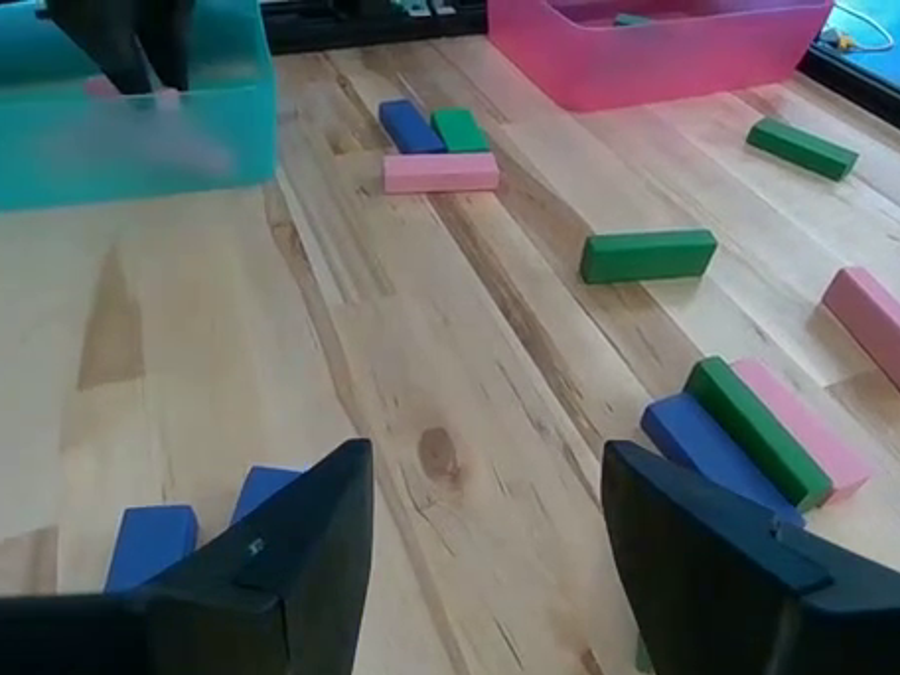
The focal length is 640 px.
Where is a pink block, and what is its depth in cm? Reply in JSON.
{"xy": [897, 342], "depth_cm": 32.1}
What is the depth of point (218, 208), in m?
0.402
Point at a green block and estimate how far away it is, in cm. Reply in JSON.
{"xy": [721, 393], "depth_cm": 28.4}
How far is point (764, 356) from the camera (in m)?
0.334
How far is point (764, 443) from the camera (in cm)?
26.6
